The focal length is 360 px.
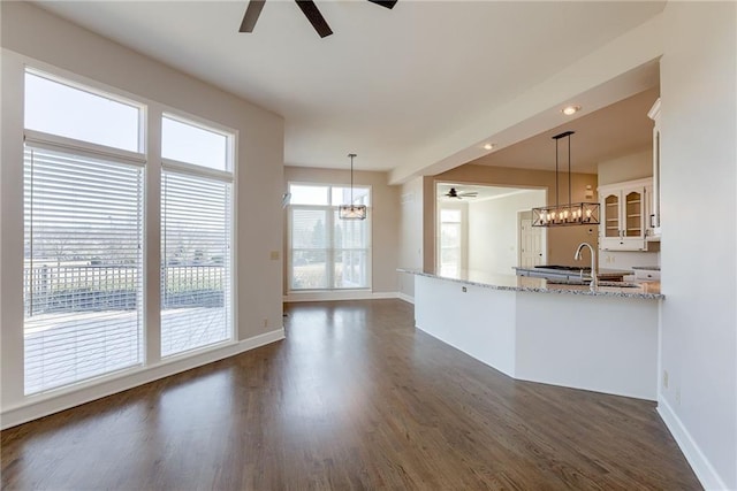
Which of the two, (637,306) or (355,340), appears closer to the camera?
(637,306)

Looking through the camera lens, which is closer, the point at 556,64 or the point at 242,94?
the point at 556,64

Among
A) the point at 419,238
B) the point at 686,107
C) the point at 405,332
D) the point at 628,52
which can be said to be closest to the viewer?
the point at 686,107

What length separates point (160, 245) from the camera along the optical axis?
11.6 ft

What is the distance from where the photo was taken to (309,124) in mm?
5172

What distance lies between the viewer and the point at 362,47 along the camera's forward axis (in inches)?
123

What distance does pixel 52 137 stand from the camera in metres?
2.77

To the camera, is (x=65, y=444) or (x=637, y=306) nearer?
(x=65, y=444)

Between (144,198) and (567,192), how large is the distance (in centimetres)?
803

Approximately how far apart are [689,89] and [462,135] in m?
3.12

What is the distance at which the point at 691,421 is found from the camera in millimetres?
2137

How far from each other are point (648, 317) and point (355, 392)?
2499 mm

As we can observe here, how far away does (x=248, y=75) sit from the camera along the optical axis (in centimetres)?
369

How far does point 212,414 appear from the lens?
274cm

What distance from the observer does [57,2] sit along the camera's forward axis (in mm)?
2621

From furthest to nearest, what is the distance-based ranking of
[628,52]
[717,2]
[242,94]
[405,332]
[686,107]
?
[405,332], [242,94], [628,52], [686,107], [717,2]

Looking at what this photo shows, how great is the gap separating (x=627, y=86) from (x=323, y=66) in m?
2.72

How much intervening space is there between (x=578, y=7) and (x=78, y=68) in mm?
3852

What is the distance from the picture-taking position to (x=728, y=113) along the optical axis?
1797mm

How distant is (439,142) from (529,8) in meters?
3.31

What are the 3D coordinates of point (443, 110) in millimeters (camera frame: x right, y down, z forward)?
(961, -1716, 4609)

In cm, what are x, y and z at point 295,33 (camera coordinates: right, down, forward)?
(-59, -172, 294)

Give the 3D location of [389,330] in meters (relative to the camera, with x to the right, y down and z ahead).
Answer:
(0.32, 1.27, 5.38)
